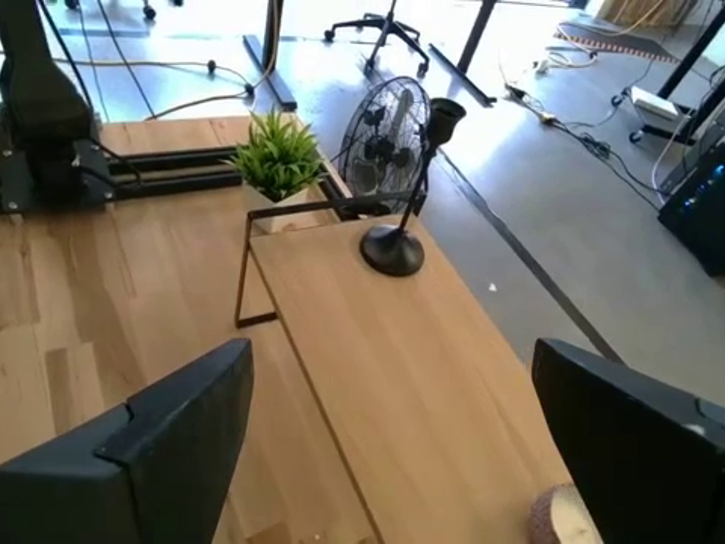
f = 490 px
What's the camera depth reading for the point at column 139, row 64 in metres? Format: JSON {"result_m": 2.45}
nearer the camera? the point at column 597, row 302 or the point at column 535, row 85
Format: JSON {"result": "point at column 597, row 302"}
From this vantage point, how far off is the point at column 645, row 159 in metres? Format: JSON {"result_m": 3.17}
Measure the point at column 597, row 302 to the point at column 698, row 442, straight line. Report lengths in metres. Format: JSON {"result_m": 2.28}
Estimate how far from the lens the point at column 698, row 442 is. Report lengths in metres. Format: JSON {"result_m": 0.06}
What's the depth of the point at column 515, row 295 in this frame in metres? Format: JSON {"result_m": 2.02}
